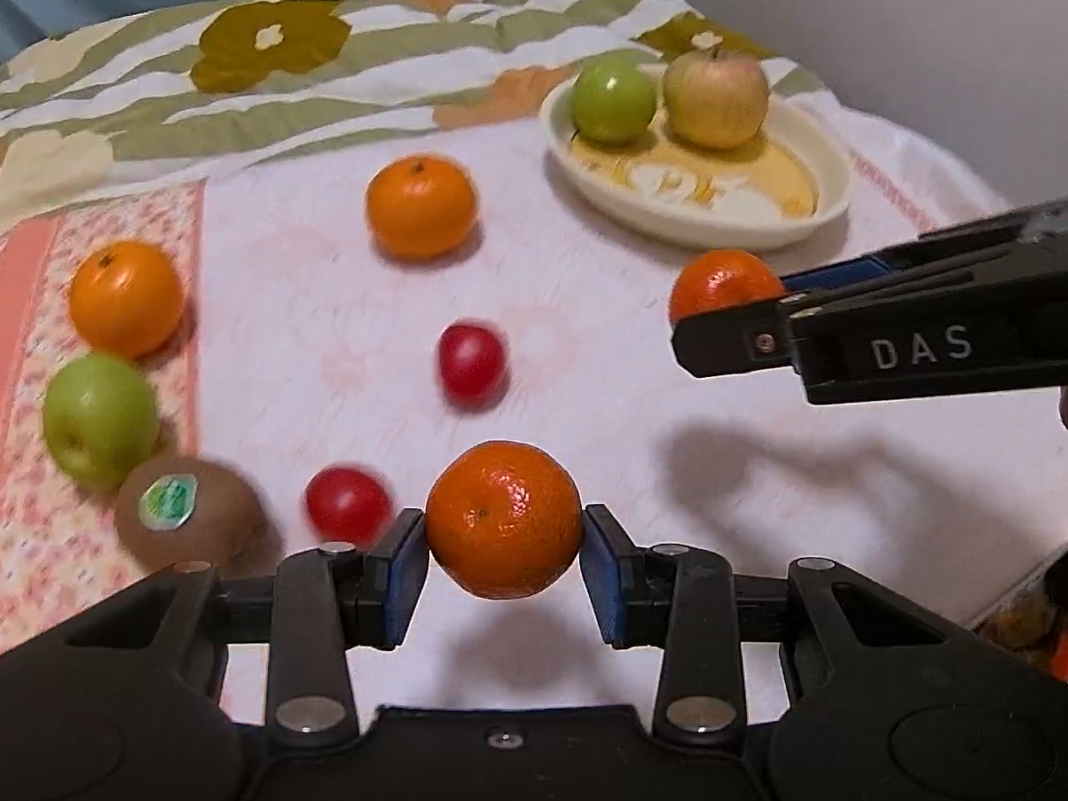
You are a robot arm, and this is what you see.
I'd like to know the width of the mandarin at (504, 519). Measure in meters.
Looks like 0.034 m.
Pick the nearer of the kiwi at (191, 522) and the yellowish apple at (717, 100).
That's the kiwi.
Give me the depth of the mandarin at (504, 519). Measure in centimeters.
Depth: 13.5 cm.
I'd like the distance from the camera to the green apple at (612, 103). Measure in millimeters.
383 mm or so.
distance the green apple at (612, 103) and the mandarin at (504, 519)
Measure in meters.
About 0.324 m apart.
